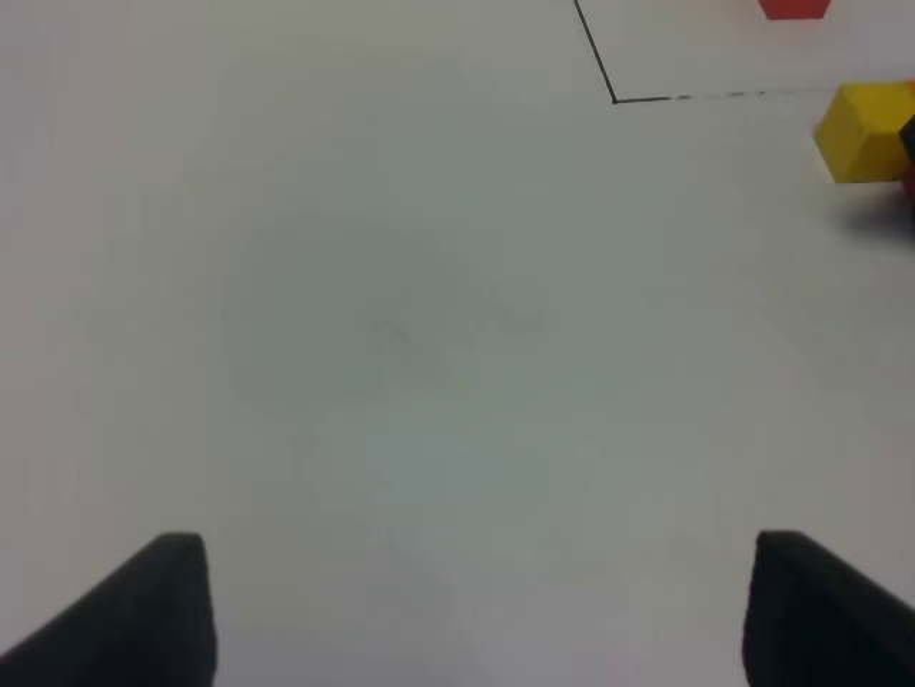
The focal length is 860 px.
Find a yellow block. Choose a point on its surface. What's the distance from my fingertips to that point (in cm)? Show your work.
Where the fingertips would meet: at (489, 560), depth ≈ 12.4 cm
Yellow block: at (855, 136), depth ≈ 47.4 cm
Forward = object depth − fingertip depth = 47.4 − 12.4 = 35.0 cm
Right of the fingertips ≈ 20.8 cm
Down from the fingertips ≈ -14.5 cm
Straight-line distance = √(forward² + right² + down²) = √(35.0² + 20.8² + (-14.5)²) = 43.2 cm
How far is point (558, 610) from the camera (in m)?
0.34
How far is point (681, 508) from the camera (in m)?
0.37
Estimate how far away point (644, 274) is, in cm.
44.6
